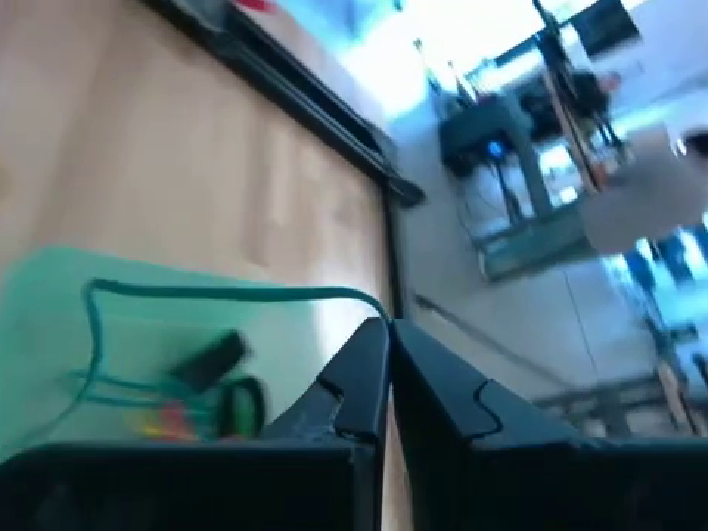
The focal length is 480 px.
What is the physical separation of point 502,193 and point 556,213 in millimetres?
617

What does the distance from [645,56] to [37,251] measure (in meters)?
4.635

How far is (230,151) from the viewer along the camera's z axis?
16.78 inches

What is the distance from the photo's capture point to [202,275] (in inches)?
13.81

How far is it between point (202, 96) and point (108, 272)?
202mm

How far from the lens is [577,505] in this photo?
0.130 feet

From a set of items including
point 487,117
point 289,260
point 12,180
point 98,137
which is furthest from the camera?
point 487,117

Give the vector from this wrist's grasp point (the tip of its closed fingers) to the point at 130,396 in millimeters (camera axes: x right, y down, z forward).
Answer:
(-140, 58, 168)

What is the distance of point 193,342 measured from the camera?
32.4 centimetres

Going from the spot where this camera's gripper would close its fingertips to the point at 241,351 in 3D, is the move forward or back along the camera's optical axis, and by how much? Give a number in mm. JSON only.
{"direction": "forward", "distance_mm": 212}

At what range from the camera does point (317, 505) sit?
0.035m

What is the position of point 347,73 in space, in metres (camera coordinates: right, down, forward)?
(-0.009, -0.266, 0.661)

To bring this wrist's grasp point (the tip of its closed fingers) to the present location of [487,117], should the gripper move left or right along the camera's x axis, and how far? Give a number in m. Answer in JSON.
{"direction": "right", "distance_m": 0.949}

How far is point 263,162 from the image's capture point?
457 millimetres

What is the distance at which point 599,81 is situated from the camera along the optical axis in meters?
3.785

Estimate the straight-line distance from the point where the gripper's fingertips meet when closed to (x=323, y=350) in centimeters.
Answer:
32.7

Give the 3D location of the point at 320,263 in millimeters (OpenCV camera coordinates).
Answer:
(-33, -2, 472)

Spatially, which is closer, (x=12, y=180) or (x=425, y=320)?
(x=12, y=180)

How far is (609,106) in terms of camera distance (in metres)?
3.920

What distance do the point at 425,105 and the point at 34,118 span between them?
373.3 cm

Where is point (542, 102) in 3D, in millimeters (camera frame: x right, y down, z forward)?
(1434, -1243, 3643)

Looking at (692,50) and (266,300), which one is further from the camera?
(692,50)

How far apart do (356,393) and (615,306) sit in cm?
431.7

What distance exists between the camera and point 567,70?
140.75 inches

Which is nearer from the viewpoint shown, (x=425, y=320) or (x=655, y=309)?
(x=425, y=320)

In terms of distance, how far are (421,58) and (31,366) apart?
14.349ft

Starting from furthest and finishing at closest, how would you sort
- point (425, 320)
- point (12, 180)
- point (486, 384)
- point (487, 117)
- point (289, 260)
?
point (487, 117), point (425, 320), point (289, 260), point (12, 180), point (486, 384)
